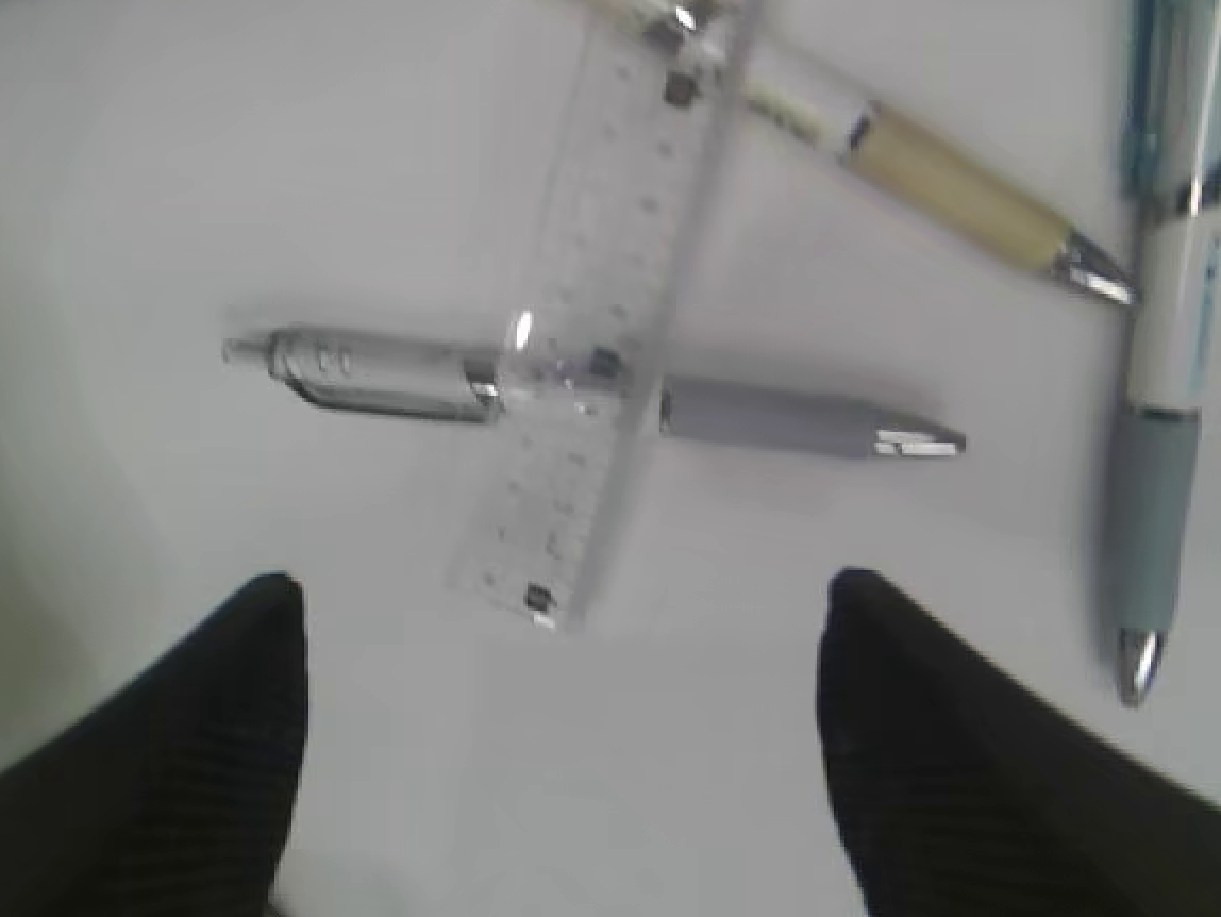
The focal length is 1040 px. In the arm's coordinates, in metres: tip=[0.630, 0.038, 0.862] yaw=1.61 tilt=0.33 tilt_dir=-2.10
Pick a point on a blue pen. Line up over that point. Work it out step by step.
Blue pen: pixel (1162, 384)
Going straight down, the gripper lands at: (684, 444)
Offset right in the image ≈ 0.081 m
Offset up in the image ≈ 0.019 m
Image right, in the arm's axes = (cos(yaw), sin(yaw)) = (cos(1.61), sin(1.61)) = (-0.039, 0.999)
Image up, in the arm's axes = (-sin(yaw), cos(yaw)) = (-0.999, -0.039)
Move = offset right · image right + offset up · image up = 0.081 · (-0.039, 0.999) + 0.019 · (-0.999, -0.039) = (-0.022, 0.080) m
New position = tip + move = (0.630, 0.038) + (-0.022, 0.080) = (0.608, 0.118) m
Distance to move = √((-0.022)² + 0.080²) = 0.083 m
Lined up before moving (within 0.02 m)? 0.083 ≥ 0.02, so no
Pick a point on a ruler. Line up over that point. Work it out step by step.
Ruler: pixel (613, 258)
Going straight down, the gripper lands at: (684, 444)
Offset right in the image ≈ -0.016 m
Offset up in the image ≈ 0.038 m
Image right, in the arm's axes = (cos(yaw), sin(yaw)) = (cos(1.61), sin(1.61)) = (-0.039, 0.999)
Image up, in the arm's axes = (-sin(yaw), cos(yaw)) = (-0.999, -0.039)
Move = offset right · image right + offset up · image up = -0.016 · (-0.039, 0.999) + 0.038 · (-0.999, -0.039) = (-0.037, -0.017) m
New position = tip + move = (0.630, 0.038) + (-0.037, -0.017) = (0.593, 0.021) m
Distance to move = √((-0.037)² + (-0.017)²) = 0.041 m
Lined up before moving (within 0.02 m)? 0.041 ≥ 0.02, so no
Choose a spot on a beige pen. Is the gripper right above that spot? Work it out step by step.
Beige pen: pixel (937, 184)
Going straight down, the gripper lands at: (684, 444)
Offset right in the image ≈ 0.043 m
Offset up in the image ≈ 0.052 m
Image right, in the arm's axes = (cos(yaw), sin(yaw)) = (cos(1.61), sin(1.61)) = (-0.039, 0.999)
Image up, in the arm's axes = (-sin(yaw), cos(yaw)) = (-0.999, -0.039)
Move = offset right · image right + offset up · image up = 0.043 · (-0.039, 0.999) + 0.052 · (-0.999, -0.039) = (-0.054, 0.041) m
New position = tip + move = (0.630, 0.038) + (-0.054, 0.041) = (0.576, 0.079) m
Distance to move = √((-0.054)² + 0.041²) = 0.068 m
Lined up (within 0.02 m)? 0.068 ≥ 0.02, so no
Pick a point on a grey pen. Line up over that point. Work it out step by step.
Grey pen: pixel (775, 415)
Going straight down, the gripper lands at: (684, 444)
Offset right in the image ≈ 0.017 m
Offset up in the image ≈ 0.009 m
Image right, in the arm's axes = (cos(yaw), sin(yaw)) = (cos(1.61), sin(1.61)) = (-0.039, 0.999)
Image up, in the arm's axes = (-sin(yaw), cos(yaw)) = (-0.999, -0.039)
Move = offset right · image right + offset up · image up = 0.017 · (-0.039, 0.999) + 0.009 · (-0.999, -0.039) = (-0.010, 0.017) m
New position = tip + move = (0.630, 0.038) + (-0.010, 0.017) = (0.620, 0.055) m
Distance to move = √((-0.010)² + 0.017²) = 0.01972 m
Lined up before moving (within 0.02 m)? 0.01972 < 0.02, so yes
